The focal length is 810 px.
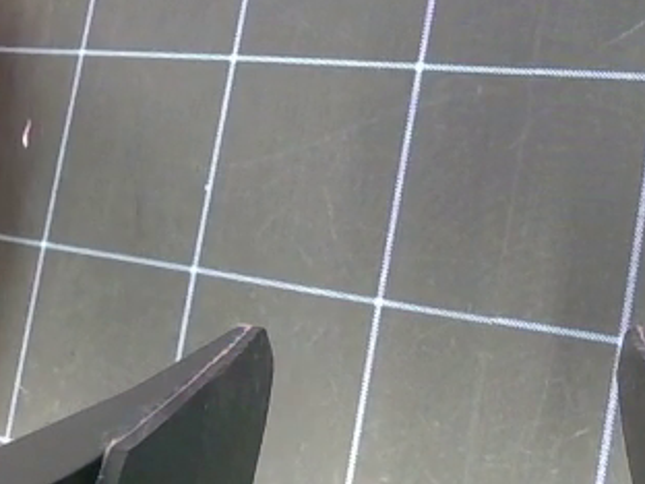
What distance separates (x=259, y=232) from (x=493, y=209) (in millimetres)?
118

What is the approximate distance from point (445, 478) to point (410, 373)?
0.154 ft

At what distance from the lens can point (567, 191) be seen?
12.78 inches

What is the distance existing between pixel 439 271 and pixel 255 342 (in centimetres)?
21.9

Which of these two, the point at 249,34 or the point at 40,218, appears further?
the point at 40,218

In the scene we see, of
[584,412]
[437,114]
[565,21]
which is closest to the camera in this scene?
[584,412]

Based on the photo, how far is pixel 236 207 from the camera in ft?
1.34

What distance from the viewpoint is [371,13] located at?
1.258 ft

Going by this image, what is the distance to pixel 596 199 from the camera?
1.043ft

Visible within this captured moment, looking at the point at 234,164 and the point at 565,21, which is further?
the point at 234,164

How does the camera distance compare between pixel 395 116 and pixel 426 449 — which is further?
pixel 395 116

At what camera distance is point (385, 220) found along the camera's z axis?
0.37m

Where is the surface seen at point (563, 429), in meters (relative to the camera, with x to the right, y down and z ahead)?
(0.096, 0.075, 0.313)

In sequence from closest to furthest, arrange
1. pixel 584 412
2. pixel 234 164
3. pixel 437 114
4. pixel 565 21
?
pixel 584 412 < pixel 565 21 < pixel 437 114 < pixel 234 164

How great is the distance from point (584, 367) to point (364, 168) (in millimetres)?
134

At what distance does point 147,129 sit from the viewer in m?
0.44

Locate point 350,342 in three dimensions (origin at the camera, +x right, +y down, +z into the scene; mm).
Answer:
(13, 45, 367)

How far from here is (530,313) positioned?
12.85 inches

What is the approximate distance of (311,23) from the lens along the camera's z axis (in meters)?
0.40

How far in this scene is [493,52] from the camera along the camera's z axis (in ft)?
1.15

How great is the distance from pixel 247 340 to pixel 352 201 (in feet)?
0.80

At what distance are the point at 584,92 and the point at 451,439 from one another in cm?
15.6

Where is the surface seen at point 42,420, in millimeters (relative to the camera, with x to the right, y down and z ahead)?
(-146, 95, 454)
